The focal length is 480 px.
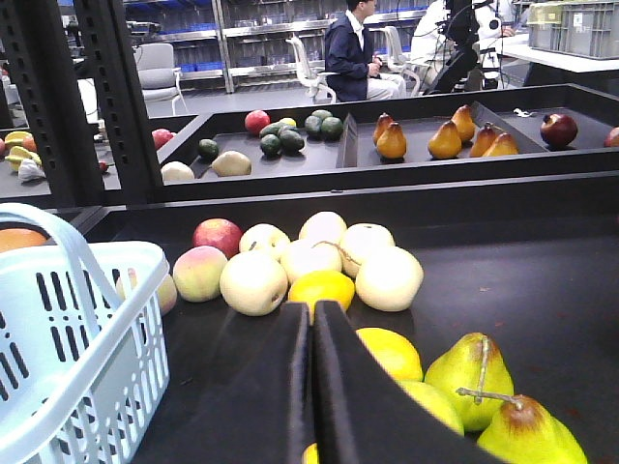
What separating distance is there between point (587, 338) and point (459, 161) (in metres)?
0.441

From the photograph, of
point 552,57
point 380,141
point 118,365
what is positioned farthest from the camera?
point 552,57

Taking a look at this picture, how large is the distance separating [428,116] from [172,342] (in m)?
1.207

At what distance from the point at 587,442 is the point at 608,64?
1.905m

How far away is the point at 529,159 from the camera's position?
88.6cm

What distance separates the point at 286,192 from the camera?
36.48 inches

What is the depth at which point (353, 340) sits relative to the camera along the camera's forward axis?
96 millimetres

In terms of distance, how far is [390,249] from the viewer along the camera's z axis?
23.74 inches

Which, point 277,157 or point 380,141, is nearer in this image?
point 380,141

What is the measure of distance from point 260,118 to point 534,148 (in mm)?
805

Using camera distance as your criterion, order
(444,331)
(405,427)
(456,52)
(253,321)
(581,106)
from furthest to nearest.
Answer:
(456,52)
(581,106)
(253,321)
(444,331)
(405,427)

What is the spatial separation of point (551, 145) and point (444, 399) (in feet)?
3.108

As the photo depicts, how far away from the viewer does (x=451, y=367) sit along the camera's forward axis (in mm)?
414

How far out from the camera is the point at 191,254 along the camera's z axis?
670mm

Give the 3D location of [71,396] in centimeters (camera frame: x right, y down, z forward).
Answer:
(-14.7, 11.2, 30.3)

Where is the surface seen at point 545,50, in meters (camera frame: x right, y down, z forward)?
(1.175, -0.829, 2.387)

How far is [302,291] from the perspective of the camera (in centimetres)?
57.3

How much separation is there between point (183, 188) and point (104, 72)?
24.9 cm

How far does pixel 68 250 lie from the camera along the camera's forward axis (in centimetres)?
32.6

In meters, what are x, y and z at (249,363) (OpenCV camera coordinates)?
(-0.011, 0.026, 0.087)

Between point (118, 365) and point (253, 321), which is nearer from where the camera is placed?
point (118, 365)

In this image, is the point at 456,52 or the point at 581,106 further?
the point at 456,52

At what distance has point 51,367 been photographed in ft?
1.763
